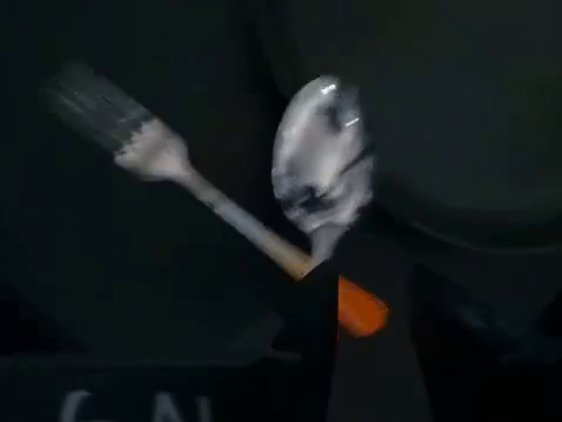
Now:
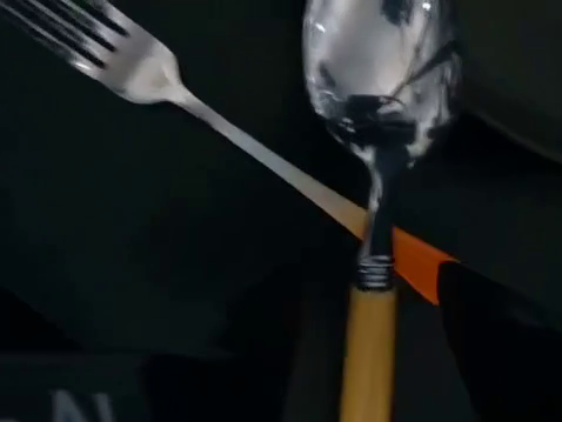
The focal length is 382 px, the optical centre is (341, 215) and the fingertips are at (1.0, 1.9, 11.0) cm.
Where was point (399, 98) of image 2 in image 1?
[336, 184]
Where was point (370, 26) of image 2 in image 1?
[320, 136]
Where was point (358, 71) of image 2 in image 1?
[311, 165]
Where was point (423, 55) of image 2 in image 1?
[352, 153]
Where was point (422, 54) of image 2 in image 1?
[351, 153]
